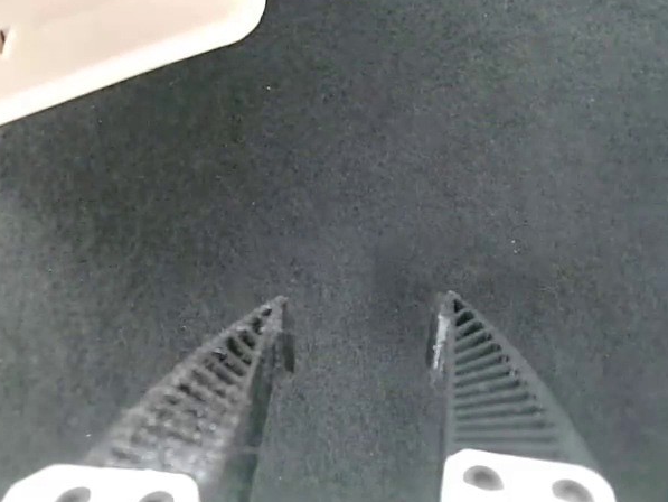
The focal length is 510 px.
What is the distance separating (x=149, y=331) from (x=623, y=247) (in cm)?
15.6

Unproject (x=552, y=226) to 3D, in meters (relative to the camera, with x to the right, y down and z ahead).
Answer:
(0.071, -0.008, 0.167)

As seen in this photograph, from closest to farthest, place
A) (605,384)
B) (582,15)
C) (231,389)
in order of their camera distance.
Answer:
(231,389) → (605,384) → (582,15)

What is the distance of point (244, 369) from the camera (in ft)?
0.34

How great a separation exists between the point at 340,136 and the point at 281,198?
0.03 metres

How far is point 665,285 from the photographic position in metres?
0.16

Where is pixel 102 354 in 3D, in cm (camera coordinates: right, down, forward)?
(-7.6, 3.4, 16.7)

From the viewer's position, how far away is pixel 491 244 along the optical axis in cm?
16.7

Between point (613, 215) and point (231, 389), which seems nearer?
point (231, 389)

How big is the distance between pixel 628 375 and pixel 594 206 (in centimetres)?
5.4

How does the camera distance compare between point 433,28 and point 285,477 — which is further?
point 433,28

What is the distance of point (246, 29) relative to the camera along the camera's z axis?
0.18 meters

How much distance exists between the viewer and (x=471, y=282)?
16.5 cm

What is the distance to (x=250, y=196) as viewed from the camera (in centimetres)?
17.5

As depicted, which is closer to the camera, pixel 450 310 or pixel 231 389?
pixel 231 389

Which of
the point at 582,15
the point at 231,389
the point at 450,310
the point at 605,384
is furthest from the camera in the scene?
the point at 582,15

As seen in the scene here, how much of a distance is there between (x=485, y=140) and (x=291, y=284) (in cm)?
8.1

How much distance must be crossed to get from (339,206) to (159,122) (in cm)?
7.2

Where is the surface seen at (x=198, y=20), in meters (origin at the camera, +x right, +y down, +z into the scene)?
(-0.047, -0.081, 0.178)

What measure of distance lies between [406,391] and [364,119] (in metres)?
0.09

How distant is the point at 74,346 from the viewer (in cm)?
16.8

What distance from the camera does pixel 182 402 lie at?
3.67 inches

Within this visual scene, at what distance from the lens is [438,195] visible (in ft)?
0.56
